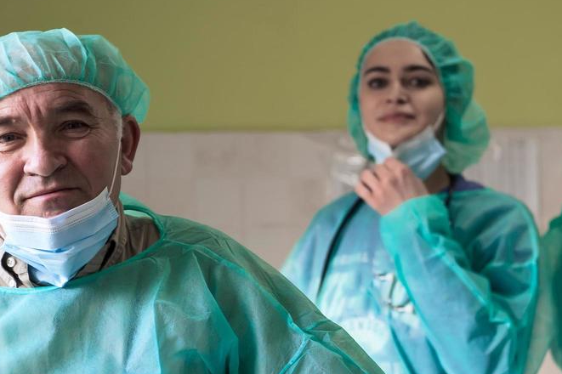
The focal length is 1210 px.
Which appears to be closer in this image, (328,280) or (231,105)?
(328,280)

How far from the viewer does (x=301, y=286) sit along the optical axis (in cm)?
248

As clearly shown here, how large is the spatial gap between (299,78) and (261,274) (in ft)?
7.55

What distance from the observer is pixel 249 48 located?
3824 mm

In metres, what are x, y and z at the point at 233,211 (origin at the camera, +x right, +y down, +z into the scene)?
(-0.15, 0.08, 3.76)

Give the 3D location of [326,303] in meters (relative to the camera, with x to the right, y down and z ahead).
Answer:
(0.09, 0.23, 2.41)

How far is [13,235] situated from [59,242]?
6cm

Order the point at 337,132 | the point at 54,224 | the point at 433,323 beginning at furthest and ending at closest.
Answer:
1. the point at 337,132
2. the point at 433,323
3. the point at 54,224

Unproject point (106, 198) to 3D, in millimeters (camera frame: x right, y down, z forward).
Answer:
(-215, 15, 1513)

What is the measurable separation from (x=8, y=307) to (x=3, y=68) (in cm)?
29

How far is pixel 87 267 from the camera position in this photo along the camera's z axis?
1.53 m

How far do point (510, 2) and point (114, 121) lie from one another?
2561 mm

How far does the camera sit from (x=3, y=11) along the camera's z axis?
12.3 feet

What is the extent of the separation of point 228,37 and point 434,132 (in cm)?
148

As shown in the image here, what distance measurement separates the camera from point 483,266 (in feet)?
7.71

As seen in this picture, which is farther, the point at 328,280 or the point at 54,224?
the point at 328,280

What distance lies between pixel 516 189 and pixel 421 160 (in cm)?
148

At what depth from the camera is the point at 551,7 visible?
3.91m

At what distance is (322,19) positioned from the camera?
3.85 metres

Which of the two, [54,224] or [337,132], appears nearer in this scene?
[54,224]

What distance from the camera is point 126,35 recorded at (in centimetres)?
380

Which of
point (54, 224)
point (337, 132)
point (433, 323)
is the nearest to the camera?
point (54, 224)

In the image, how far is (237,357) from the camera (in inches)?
58.9
